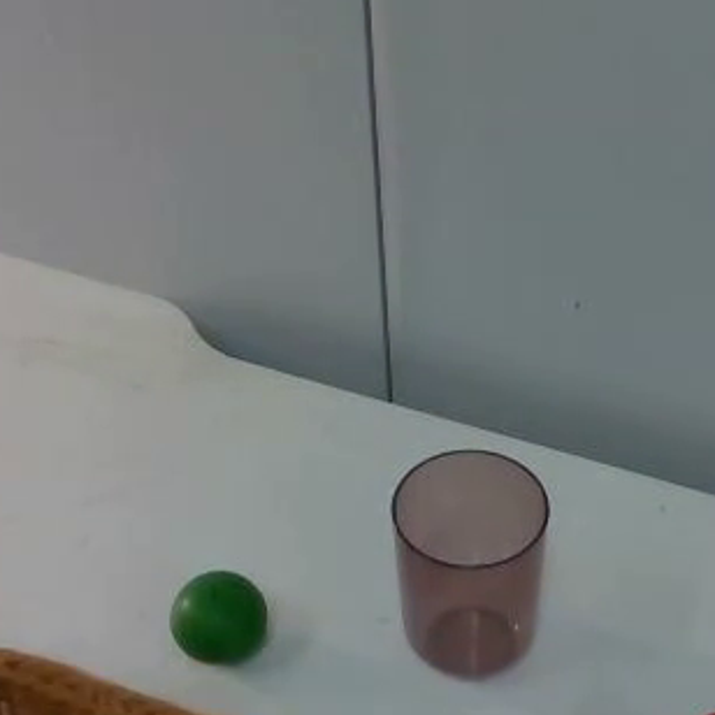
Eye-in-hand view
If the image were flipped top-to-bottom, would the cup lie to the right or left of the green ball?
Answer:
Right.
If the green ball were pushed sideways toward the image's middle, would it go right or left?
Answer:
Right.
Pushing the cup rightward: does that bring it nearer the image centre?
Answer:
No.
Suppose the image is a map with north at the bottom. Is the cup north of the green ball?
Answer:
No.
A scan reads the image's pixels row by row starting from the bottom. Which does it reach first, the cup or the green ball?
Answer:
The green ball.
